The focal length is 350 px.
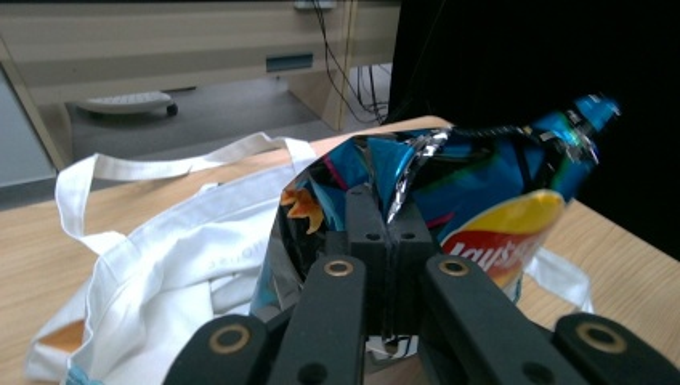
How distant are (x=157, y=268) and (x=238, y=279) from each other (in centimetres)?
6.4

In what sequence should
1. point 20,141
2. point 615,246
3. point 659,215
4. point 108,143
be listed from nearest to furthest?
point 615,246, point 659,215, point 20,141, point 108,143

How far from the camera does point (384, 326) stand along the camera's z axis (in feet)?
0.29

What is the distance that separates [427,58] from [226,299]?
1294mm

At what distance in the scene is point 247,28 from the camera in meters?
1.28

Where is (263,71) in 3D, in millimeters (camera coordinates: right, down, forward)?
(-312, -495, 1417)

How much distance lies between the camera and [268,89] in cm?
210.5

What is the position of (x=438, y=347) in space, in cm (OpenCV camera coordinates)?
(2.0, 3.2, 7.1)

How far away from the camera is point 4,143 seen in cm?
109.4

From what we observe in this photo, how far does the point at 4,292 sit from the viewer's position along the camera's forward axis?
294mm

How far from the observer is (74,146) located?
57.84 inches

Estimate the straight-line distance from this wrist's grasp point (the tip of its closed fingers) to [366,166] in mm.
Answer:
22

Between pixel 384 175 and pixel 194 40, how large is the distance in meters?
1.34

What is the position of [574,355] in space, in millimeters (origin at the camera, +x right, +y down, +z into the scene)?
(36, 25, 53)

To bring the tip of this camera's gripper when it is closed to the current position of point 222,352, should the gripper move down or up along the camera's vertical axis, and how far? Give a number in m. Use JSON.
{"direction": "down", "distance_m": 0.017}

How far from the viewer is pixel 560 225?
1.416 feet

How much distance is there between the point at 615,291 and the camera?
35.6 centimetres

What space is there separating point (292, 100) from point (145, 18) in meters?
0.95

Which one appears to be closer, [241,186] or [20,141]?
[241,186]

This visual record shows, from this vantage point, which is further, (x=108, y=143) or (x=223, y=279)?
(x=108, y=143)

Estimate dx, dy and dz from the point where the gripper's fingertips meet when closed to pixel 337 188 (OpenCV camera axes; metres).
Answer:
(-0.011, -0.009, 0.027)

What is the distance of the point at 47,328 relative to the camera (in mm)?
233

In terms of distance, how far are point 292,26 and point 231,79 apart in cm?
31.7

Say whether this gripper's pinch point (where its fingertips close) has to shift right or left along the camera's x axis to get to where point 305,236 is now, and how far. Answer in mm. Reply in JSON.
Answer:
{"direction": "left", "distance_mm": 25}

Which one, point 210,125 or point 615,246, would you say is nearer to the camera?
point 615,246

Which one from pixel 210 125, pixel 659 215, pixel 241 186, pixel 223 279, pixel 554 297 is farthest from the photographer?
pixel 210 125

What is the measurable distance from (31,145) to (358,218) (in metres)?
1.47
